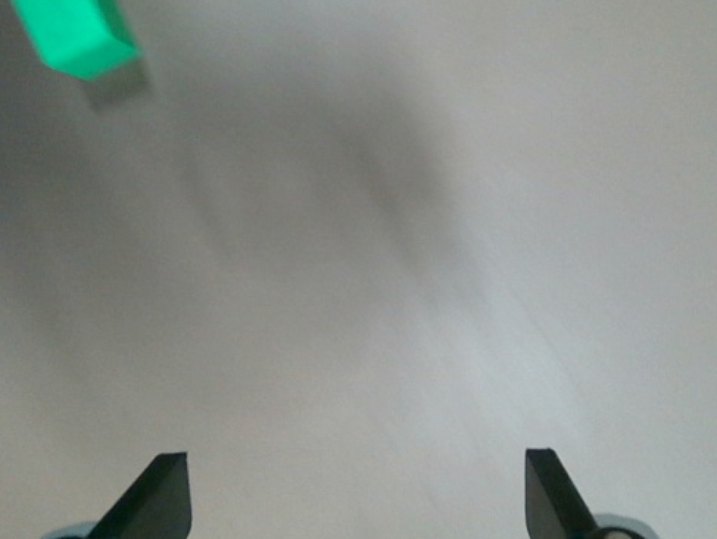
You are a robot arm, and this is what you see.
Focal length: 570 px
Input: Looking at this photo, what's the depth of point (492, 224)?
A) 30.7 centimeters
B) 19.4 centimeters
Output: A
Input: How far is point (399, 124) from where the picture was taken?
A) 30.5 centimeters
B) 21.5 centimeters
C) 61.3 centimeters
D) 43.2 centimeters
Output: A
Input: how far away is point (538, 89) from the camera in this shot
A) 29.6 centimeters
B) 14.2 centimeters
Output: A
